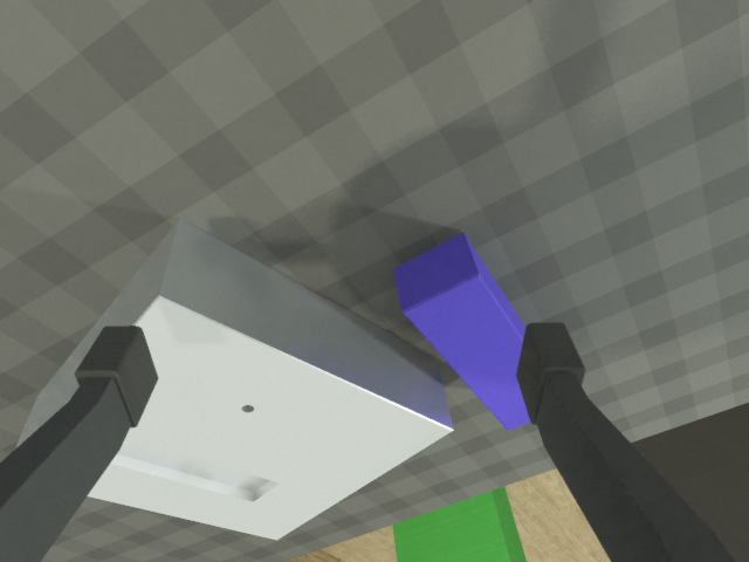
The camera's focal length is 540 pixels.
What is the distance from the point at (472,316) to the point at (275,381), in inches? 3.0
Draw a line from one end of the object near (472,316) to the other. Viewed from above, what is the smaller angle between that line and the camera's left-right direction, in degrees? 58
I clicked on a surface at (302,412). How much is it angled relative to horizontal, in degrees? 0
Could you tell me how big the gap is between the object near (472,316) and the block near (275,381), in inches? 0.5
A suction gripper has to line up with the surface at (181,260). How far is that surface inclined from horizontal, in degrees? 90
